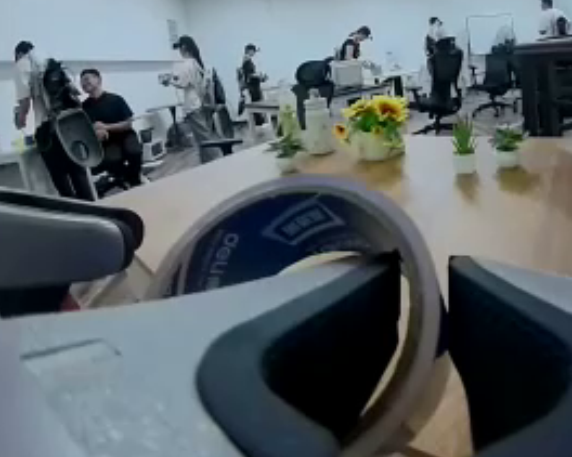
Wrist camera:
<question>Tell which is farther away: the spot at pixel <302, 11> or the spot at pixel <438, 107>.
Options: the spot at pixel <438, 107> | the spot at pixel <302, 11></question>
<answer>the spot at pixel <302, 11></answer>
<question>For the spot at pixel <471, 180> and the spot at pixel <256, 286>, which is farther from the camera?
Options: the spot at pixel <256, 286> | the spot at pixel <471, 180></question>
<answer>the spot at pixel <471, 180></answer>
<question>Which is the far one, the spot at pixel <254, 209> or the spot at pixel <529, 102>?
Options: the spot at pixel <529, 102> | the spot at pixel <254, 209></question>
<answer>the spot at pixel <529, 102></answer>
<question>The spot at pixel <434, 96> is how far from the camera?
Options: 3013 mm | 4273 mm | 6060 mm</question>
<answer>3013 mm</answer>
